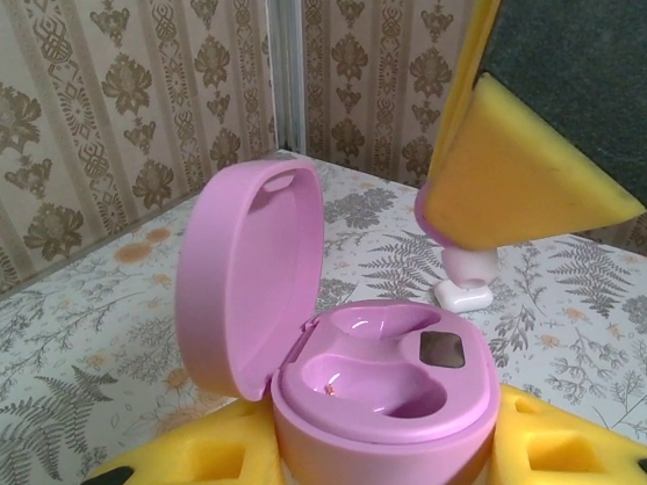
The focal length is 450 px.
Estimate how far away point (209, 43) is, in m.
0.640
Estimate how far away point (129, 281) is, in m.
0.498
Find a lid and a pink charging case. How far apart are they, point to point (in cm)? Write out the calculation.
Lid: pixel (251, 250), depth ≈ 8.7 cm
Pink charging case: pixel (386, 392), depth ≈ 8.1 cm
Offset across the image ≈ 3.6 cm
Depth offset = 8.7 − 8.1 = 0.6 cm
Distance = √(offset across the image² + depth offset²) = √(3.6² + 0.6²) = 3.6 cm
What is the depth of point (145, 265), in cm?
52.2
